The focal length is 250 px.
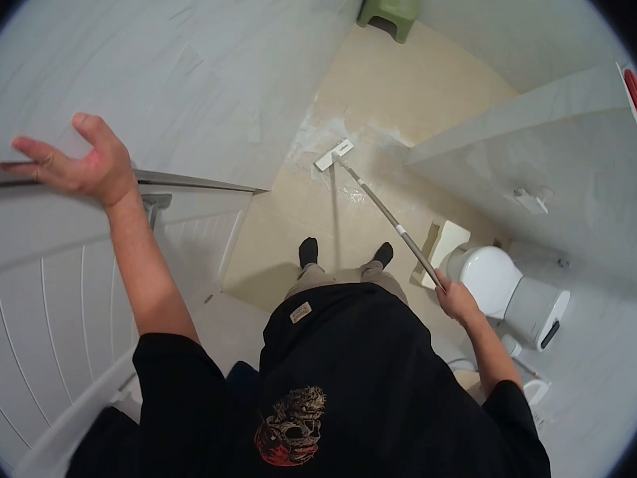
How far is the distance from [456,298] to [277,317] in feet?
1.33

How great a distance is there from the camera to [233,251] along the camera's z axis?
1.36 metres

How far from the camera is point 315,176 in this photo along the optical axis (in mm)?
1312

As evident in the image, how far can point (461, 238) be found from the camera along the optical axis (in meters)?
1.16

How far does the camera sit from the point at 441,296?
1.696 ft

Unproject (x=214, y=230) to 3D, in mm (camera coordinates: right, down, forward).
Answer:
(-449, -40, 989)

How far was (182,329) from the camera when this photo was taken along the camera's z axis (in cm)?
28.2

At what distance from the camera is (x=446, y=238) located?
118.7cm

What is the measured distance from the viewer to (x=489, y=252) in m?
1.03

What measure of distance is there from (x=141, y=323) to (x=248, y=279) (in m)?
1.18

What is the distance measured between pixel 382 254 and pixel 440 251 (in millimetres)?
334

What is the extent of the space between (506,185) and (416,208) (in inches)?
24.70

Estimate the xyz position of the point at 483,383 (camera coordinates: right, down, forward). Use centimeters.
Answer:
(33.0, 27.5, 33.3)

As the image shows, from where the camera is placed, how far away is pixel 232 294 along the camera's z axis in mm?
1435

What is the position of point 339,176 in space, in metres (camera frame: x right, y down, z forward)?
(0.118, -0.343, 1.302)

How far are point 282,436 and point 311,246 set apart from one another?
3.984ft

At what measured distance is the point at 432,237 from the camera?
1301 millimetres
